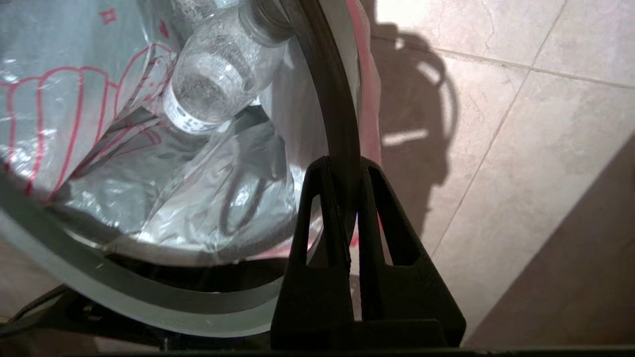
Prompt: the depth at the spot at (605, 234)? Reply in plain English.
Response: From where the picture was taken, the spot at (605, 234) is about 52.9 centimeters away.

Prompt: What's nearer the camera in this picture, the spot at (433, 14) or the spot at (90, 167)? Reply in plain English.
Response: Looking at the spot at (433, 14) and the spot at (90, 167), the camera sits closer to the spot at (90, 167).

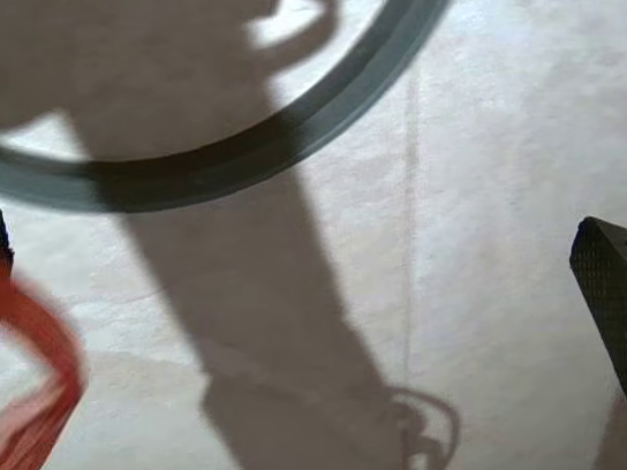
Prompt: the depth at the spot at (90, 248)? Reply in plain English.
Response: From where the picture was taken, the spot at (90, 248) is about 32.4 centimeters away.

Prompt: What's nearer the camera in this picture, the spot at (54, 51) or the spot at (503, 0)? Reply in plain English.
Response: Looking at the spot at (54, 51) and the spot at (503, 0), the camera sits closer to the spot at (54, 51).

